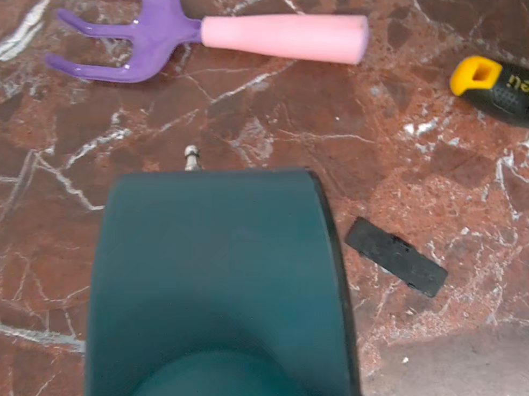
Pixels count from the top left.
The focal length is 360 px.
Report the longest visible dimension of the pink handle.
Approximately 0.103 m.
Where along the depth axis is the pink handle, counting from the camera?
About 0.234 m from the camera.
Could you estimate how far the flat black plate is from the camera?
Looks like 0.214 m.
